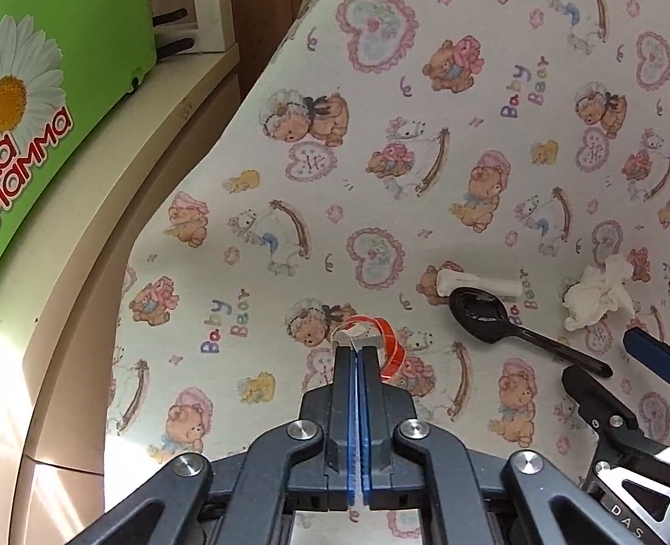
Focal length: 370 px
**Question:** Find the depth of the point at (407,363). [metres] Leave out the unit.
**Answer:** 0.180

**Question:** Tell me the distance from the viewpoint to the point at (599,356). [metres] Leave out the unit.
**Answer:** 0.179

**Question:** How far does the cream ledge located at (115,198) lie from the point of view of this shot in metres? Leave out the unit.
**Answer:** 0.223

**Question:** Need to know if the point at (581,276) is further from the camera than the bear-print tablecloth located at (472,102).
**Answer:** Yes.

